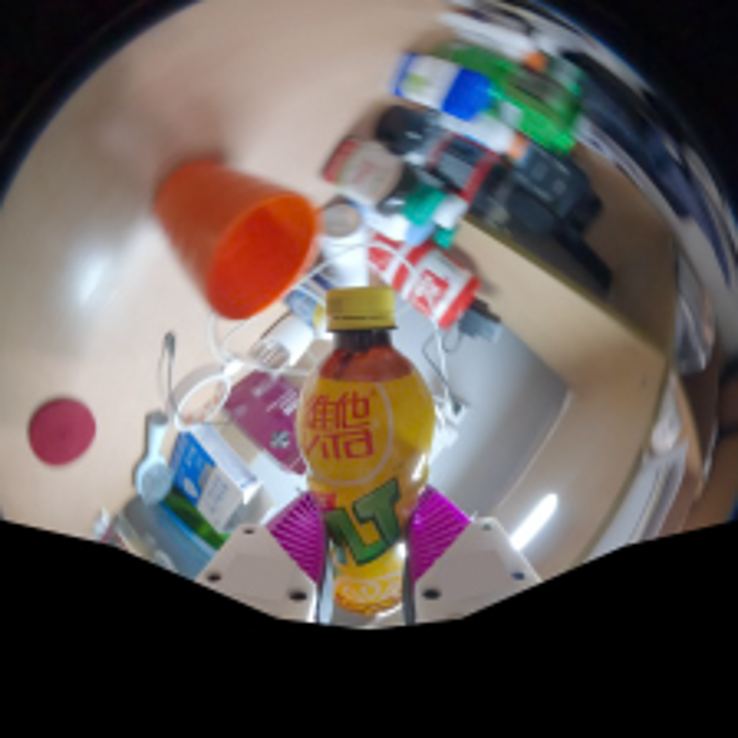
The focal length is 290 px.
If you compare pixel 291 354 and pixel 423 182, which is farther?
pixel 291 354

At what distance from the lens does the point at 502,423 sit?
1.842 feet

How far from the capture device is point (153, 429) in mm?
244

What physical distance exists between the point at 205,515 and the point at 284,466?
155mm

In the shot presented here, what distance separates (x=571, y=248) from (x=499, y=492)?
0.67 m

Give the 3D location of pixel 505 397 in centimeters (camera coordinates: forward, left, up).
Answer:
(57.1, -29.0, -6.4)

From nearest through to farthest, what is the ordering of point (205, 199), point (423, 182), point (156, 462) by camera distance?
point (205, 199) → point (423, 182) → point (156, 462)

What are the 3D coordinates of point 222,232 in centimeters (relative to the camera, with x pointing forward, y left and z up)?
(9.9, 6.2, 5.7)

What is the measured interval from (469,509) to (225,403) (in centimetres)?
50.7

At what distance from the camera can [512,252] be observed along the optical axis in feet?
1.11

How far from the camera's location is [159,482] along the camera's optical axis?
295 mm

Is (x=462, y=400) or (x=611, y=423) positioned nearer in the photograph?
(x=611, y=423)

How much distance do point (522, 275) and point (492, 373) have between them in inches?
10.66

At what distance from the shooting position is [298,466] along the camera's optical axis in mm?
352

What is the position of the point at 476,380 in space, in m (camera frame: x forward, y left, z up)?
(0.581, -0.222, -0.028)

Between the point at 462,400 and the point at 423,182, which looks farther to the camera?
the point at 462,400

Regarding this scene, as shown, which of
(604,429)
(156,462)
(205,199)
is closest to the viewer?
(205,199)

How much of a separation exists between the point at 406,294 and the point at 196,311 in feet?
0.97

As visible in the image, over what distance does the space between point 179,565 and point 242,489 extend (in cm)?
17.3

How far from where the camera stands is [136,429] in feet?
0.77

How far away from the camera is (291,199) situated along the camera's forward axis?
13.3 centimetres

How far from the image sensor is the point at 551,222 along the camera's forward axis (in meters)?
0.39

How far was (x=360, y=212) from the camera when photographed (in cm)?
28.2
